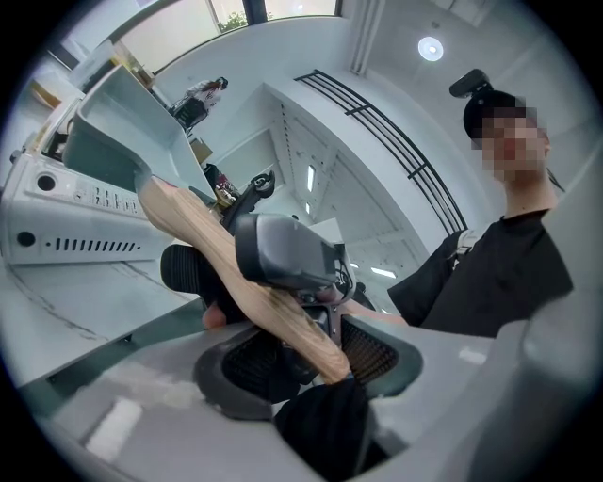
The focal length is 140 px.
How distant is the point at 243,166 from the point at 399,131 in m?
4.012

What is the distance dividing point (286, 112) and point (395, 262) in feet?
14.065

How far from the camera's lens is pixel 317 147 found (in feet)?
8.764

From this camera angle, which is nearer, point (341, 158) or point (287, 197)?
point (341, 158)

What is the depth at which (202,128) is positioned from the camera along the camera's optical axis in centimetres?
198.6

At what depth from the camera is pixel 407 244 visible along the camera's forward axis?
2210mm

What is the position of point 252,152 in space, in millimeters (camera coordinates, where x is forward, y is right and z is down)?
(3482, -1462, -2565)

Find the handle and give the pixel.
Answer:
[218, 249]

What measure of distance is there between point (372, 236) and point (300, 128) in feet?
10.061

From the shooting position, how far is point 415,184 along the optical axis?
1840 millimetres

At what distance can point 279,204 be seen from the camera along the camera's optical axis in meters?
5.994

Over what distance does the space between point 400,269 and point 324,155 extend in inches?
122.98

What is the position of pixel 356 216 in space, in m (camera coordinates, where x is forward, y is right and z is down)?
(3.396, 1.315, -0.668)

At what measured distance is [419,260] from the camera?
2091 millimetres

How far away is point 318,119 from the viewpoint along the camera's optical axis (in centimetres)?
181.6

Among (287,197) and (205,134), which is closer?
(205,134)

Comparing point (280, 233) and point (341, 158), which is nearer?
point (280, 233)

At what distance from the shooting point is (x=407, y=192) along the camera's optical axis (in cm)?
176.1
